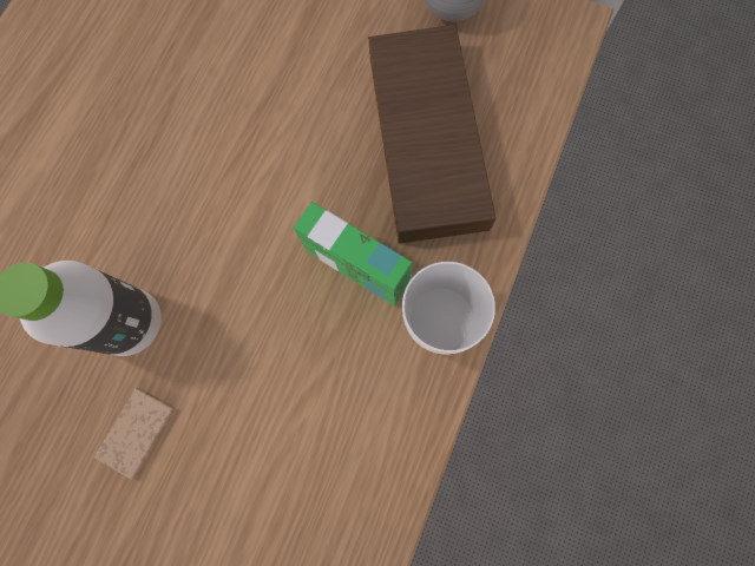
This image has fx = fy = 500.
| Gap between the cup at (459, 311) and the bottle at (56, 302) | 179 millimetres |
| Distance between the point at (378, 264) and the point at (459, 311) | 81 millimetres |
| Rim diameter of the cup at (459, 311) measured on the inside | 56 millimetres |
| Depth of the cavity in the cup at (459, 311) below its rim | 49 millimetres |
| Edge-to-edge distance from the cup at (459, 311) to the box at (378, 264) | 5 millimetres |
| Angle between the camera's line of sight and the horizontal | 76° |
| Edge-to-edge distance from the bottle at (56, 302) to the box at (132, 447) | 25 millimetres |
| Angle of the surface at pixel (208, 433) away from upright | 90° |
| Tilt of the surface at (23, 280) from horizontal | 0° |
